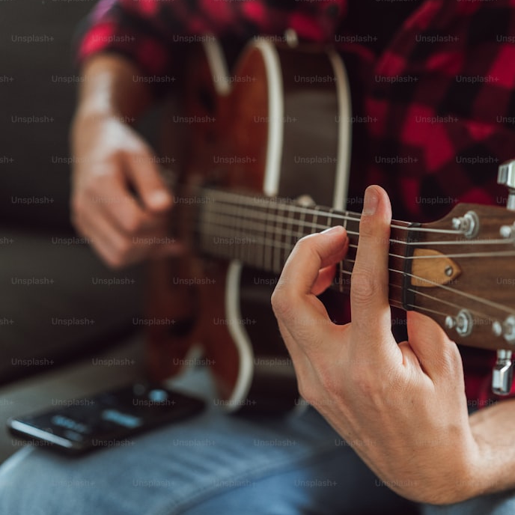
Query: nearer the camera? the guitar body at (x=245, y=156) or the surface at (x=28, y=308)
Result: The guitar body at (x=245, y=156)
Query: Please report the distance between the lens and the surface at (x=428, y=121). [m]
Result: About 1.168 m
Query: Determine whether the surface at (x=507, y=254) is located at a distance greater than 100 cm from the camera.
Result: No
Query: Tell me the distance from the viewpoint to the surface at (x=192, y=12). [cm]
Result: About 147.8 cm
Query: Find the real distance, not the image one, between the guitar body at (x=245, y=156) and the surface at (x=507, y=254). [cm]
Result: About 49.9 cm
